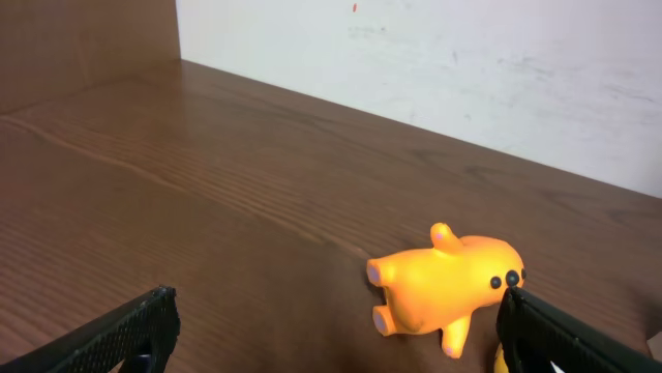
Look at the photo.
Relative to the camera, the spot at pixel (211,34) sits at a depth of 0.651 m.
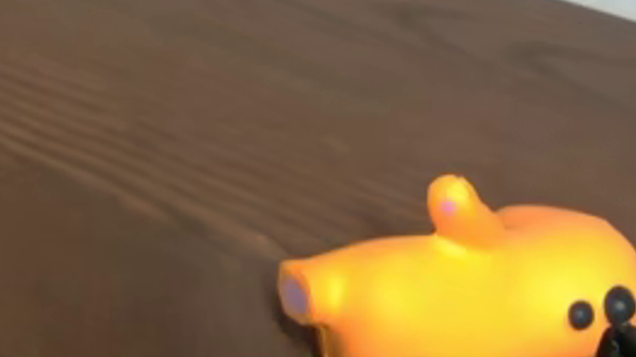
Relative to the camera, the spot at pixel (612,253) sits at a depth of 0.296 m.
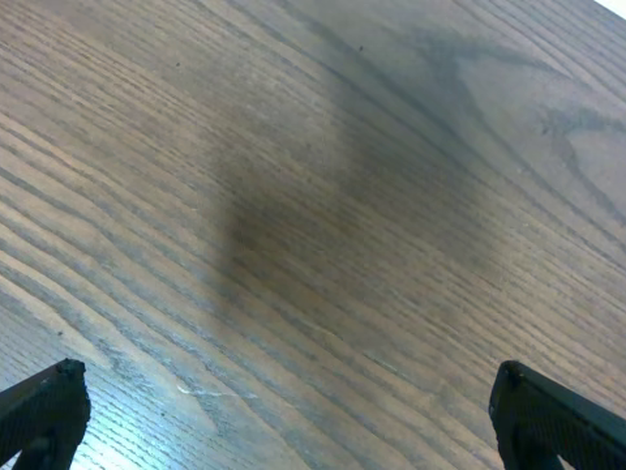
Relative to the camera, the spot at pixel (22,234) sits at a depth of 0.204 m.
